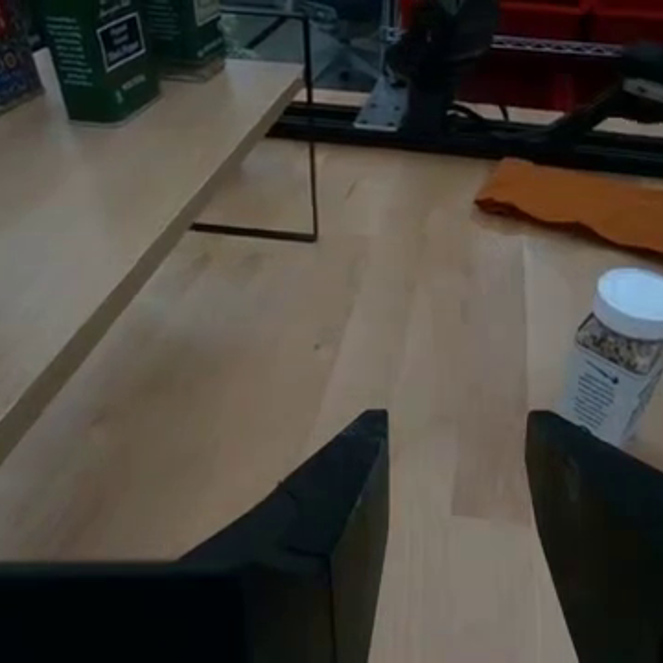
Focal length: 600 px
**Question:** For alignment with the jar @ column 621, row 354, what lateral step should the arm take?
[A] 0.098 metres to the right [B] 0.098 metres to the left
**Answer:** A

**Question:** How far to go forward till I'm level with the jar @ column 621, row 354?
[A] 0.093 metres [B] 0.024 metres [C] 0.047 metres [D] 0.182 metres
**Answer:** D

